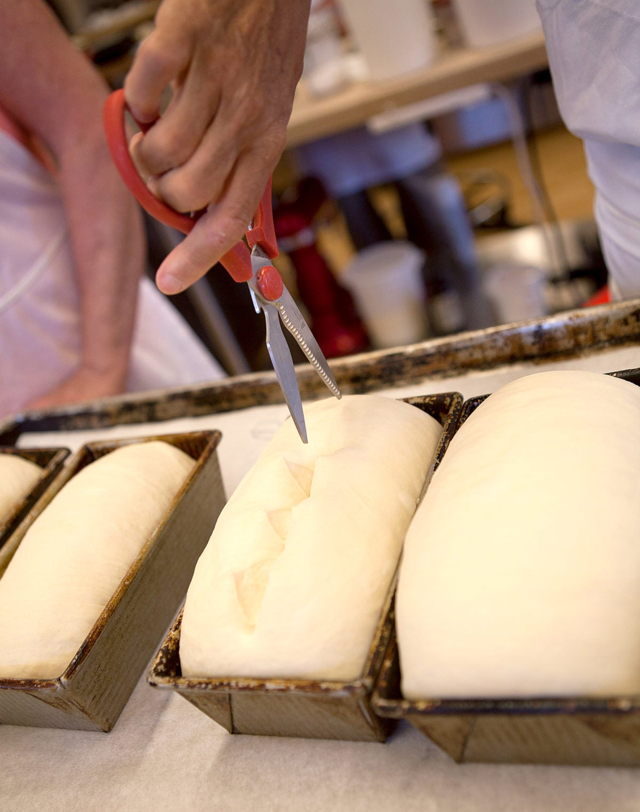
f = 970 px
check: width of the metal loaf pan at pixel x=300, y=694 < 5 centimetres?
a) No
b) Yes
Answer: a
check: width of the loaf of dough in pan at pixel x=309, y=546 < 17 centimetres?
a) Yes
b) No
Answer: a
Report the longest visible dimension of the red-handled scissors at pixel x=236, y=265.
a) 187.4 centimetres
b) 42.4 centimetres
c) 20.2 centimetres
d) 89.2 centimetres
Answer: c
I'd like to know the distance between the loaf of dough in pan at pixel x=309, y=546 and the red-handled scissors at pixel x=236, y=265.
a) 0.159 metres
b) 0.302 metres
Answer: a
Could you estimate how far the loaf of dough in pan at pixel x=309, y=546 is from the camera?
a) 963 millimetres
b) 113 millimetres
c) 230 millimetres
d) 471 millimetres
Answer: d
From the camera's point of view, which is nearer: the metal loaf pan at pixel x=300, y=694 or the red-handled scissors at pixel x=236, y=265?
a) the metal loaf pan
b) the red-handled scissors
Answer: a
